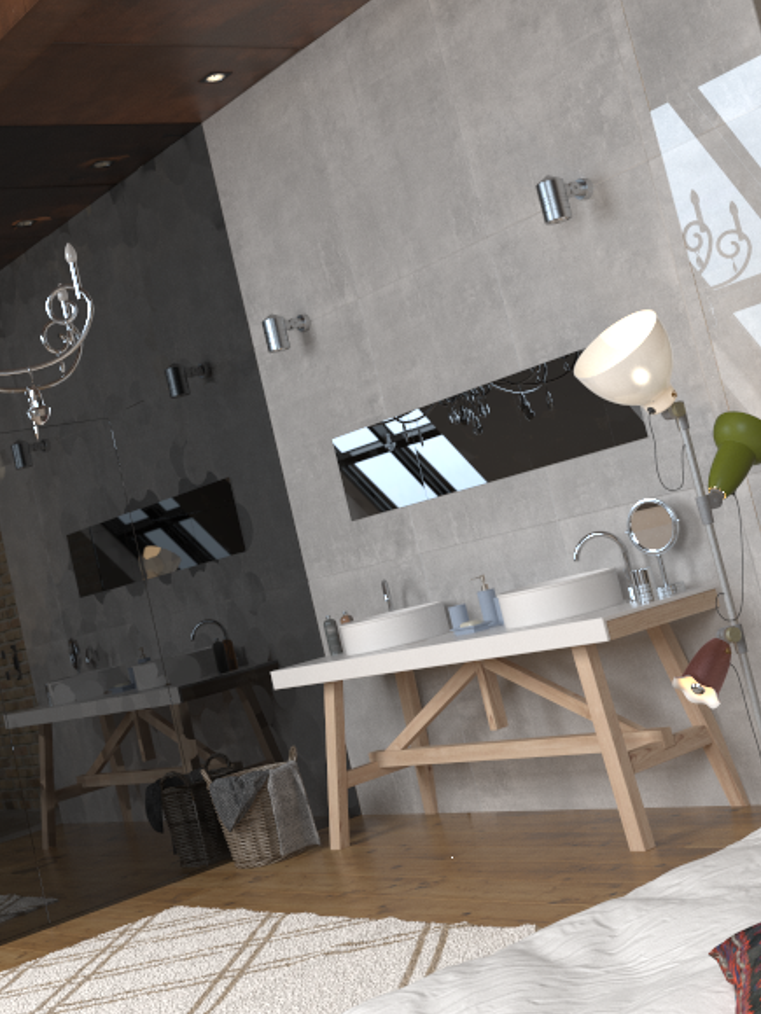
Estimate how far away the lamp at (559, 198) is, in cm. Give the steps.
Endpoints: (537, 193), (592, 193)
True span ≈ 19.6 cm
Span in pixels = 592 - 537 = 55 px
Focal length ≈ 1550 px
Distance from the camera = focal length · true span / span in pixels = 1550 · 19.6 / 55 = 552.4 cm
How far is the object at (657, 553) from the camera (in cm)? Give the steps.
Endpoints: (668, 505), (660, 597)
True span ≈ 31.9 cm
Span in pixels = √((668 - 660)² + (597 - 505)²) = 92 px
Distance from the camera = focal length · true span / span in pixels = 1550 · 31.9 / 92 = 537.4 cm
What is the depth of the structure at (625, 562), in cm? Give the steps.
Endpoints: (573, 548), (637, 596)
True span ≈ 28.5 cm
Span in pixels = √((637 - 573)² + (596 - 548)²) = 80 px
Distance from the camera = focal length · true span / span in pixels = 1550 · 28.5 / 80 = 552.2 cm
